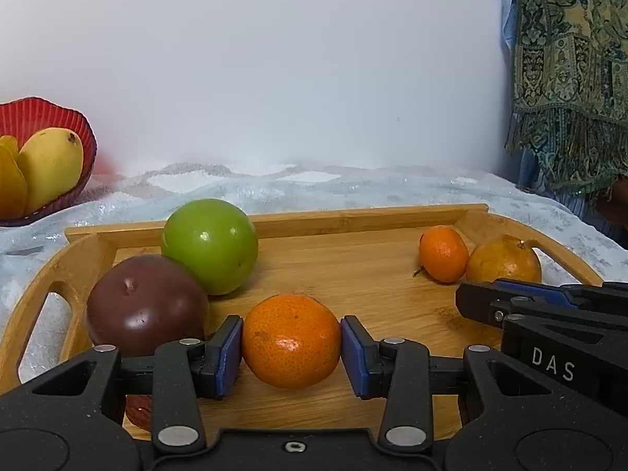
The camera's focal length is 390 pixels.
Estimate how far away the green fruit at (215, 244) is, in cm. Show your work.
Actual size ≈ 6.0 cm
Opposite edges: (175, 209), (251, 275)
Size in the image = √((251 - 175)² + (275 - 209)²) = 101 px
Depth = focal length × actual size / size in the image = 390 × 6.0 / 101 = 23.2 cm
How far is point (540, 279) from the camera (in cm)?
21.3
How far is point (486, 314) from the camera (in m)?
0.177
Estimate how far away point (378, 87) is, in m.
0.590
